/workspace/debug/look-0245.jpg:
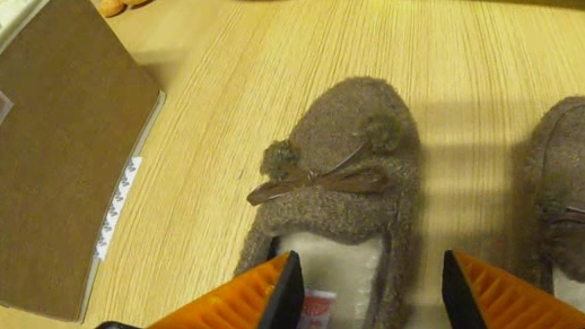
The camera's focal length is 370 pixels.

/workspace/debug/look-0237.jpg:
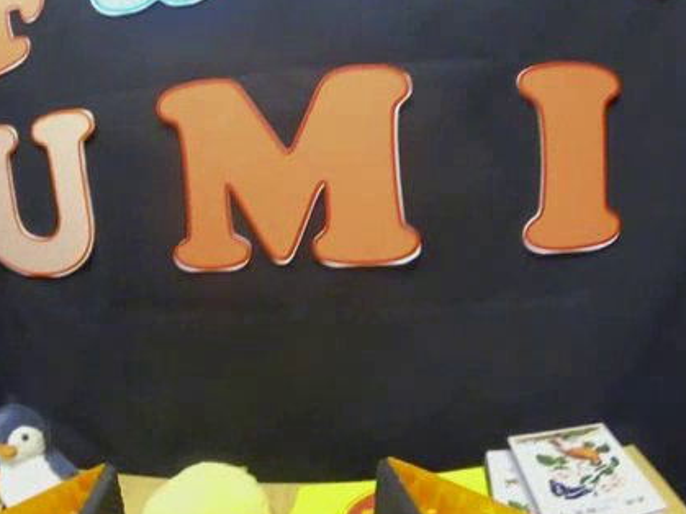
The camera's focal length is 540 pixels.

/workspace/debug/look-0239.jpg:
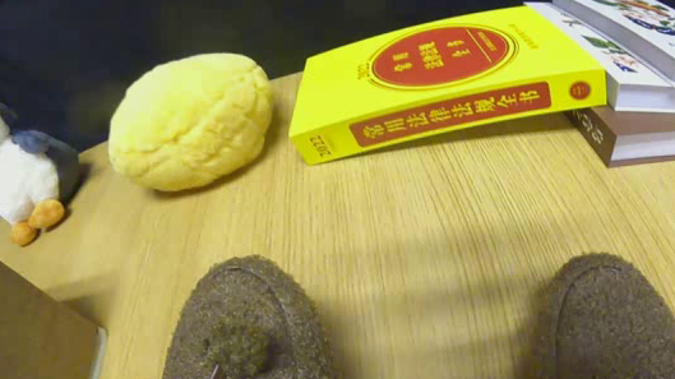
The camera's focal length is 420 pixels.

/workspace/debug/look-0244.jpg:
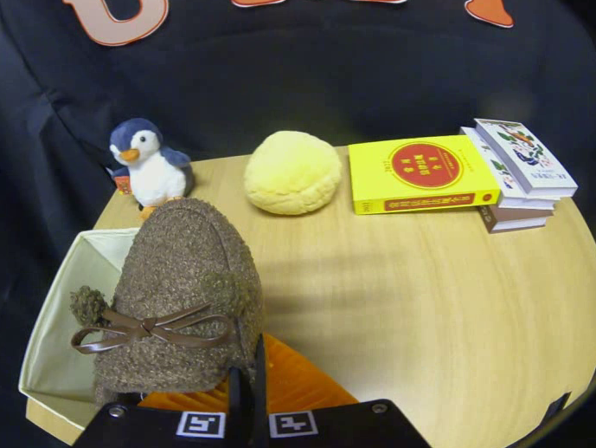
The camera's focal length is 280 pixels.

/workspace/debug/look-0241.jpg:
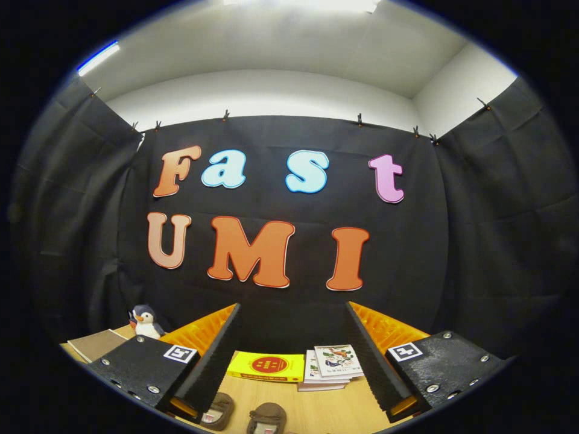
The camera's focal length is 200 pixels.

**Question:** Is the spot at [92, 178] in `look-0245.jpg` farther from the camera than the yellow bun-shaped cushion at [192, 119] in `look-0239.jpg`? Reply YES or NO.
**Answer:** NO

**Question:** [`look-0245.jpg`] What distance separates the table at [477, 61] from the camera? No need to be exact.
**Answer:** about 27 centimeters

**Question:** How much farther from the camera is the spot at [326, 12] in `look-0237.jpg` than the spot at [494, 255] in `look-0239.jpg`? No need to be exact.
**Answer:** 44 centimeters

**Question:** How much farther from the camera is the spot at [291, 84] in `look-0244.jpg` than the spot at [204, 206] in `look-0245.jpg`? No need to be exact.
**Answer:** 28 centimeters

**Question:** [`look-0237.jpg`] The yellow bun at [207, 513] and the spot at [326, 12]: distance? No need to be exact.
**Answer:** about 78 centimeters

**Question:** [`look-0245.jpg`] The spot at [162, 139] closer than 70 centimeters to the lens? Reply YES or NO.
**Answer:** YES

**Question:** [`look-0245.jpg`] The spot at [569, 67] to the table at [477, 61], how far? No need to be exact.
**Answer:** about 8 centimeters

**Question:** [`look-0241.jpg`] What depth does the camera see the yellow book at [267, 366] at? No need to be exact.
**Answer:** about 49 centimeters

